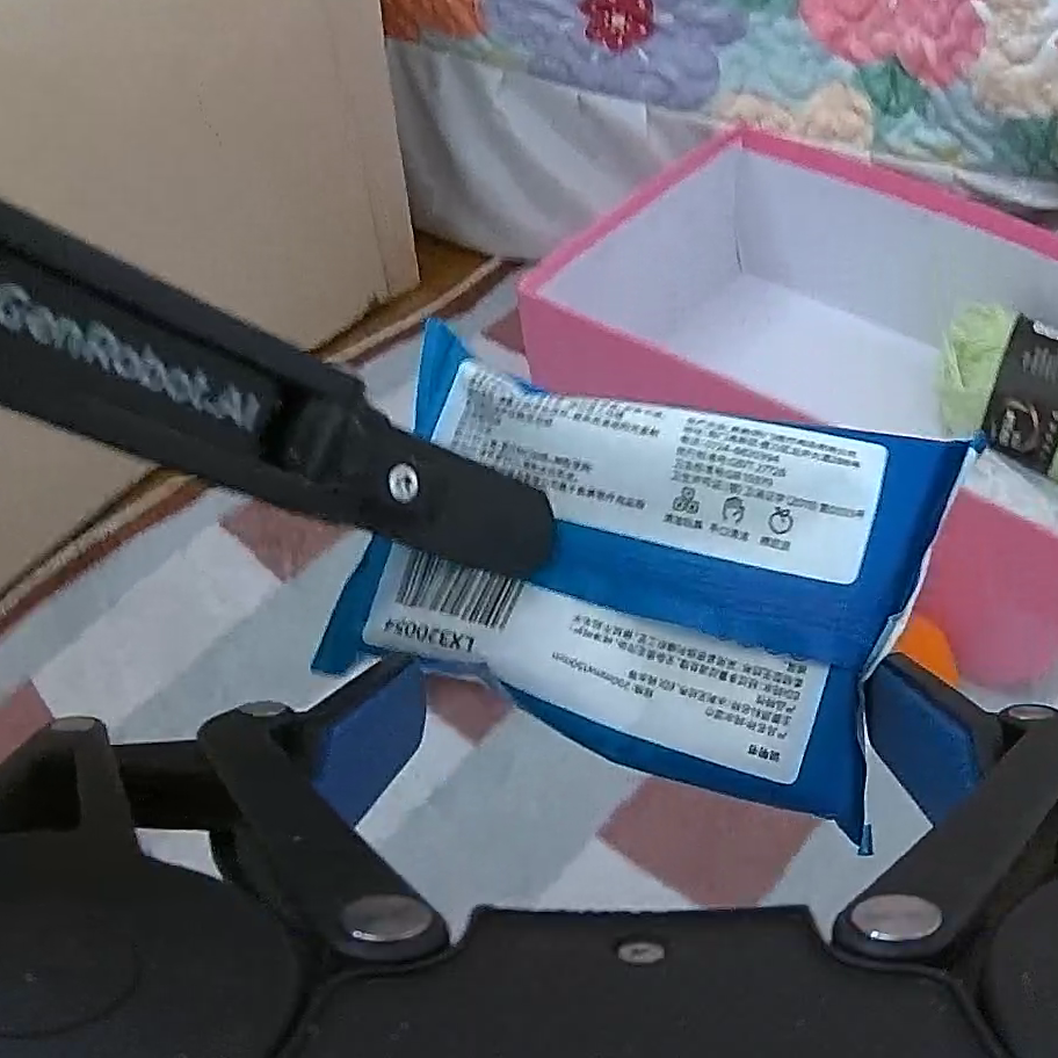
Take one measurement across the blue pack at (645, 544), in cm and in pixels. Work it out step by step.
Physical size ≈ 6.7 cm
Opposite edges: (591, 748), (681, 410)
Size in pixels = sqrt((681 - 591)^2 + (748 - 410)^2) = 350 px
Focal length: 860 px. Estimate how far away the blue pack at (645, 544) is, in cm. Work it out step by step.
Depth = focal length * physical size / size in pixels = 860 * 6.7 / 350 = 16.5 cm
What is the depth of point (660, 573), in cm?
15.7
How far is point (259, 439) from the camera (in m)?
0.093
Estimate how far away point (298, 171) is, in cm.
45.2
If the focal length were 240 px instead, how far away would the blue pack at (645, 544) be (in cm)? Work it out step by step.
Depth = focal length * physical size / size in pixels = 240 * 6.7 / 350 = 4.6 cm
